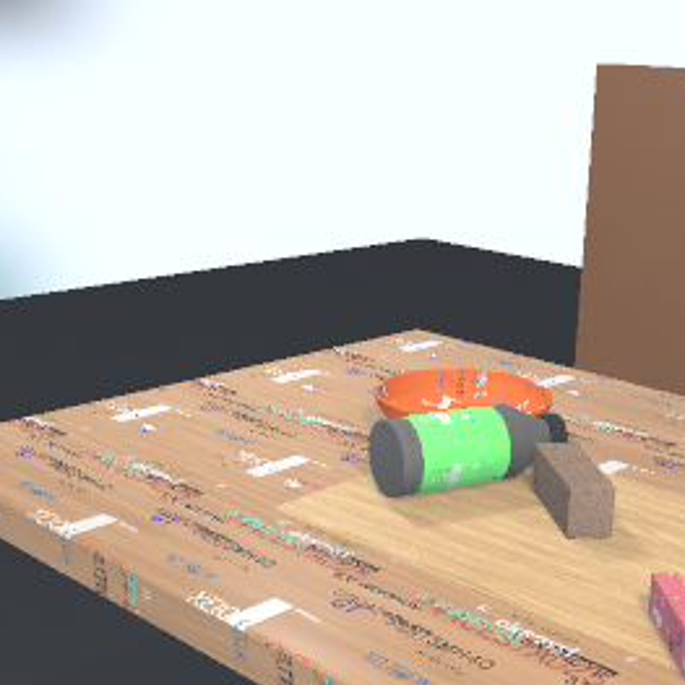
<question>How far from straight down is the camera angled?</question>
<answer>76°</answer>
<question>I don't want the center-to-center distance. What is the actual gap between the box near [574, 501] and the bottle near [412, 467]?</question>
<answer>6mm</answer>
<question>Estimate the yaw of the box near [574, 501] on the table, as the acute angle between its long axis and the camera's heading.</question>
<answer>7°</answer>
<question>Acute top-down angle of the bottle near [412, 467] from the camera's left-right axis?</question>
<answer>25°</answer>
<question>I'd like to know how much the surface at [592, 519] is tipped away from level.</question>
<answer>90°</answer>
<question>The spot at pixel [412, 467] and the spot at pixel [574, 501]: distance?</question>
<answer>110mm</answer>
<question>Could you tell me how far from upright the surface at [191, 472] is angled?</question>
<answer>90°</answer>
